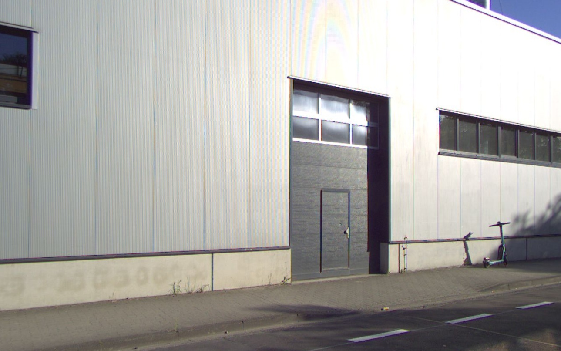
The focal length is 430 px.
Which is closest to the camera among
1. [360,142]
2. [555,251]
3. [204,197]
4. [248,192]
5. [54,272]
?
[54,272]

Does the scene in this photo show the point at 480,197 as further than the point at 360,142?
Yes

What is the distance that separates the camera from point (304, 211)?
9.79m

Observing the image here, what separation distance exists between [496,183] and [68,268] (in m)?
12.5

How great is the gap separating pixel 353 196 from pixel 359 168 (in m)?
0.72

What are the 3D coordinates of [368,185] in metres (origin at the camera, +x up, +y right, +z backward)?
(-0.25, 2.20, -11.07)

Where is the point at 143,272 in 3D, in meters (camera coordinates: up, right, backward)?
(-1.64, -2.40, -7.27)

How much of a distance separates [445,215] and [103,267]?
30.5 ft

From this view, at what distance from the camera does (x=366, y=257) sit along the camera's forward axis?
35.7 feet

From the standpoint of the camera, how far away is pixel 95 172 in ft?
22.6

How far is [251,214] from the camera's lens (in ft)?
28.2

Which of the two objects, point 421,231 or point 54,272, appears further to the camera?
point 421,231

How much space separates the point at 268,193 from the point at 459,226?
6.57 m

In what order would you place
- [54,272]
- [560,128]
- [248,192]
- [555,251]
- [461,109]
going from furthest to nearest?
1. [560,128]
2. [555,251]
3. [461,109]
4. [248,192]
5. [54,272]

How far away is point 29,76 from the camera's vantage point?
6.46 metres

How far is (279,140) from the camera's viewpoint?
9.16m

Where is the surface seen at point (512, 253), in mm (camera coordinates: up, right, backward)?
(-2418, 7360, -14273)

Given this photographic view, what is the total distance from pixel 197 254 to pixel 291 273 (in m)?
2.48

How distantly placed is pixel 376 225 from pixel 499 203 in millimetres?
5139

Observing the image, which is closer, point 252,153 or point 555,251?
point 252,153

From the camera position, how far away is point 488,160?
13.7 metres

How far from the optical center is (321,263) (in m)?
10.1

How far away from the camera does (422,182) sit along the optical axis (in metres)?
11.8
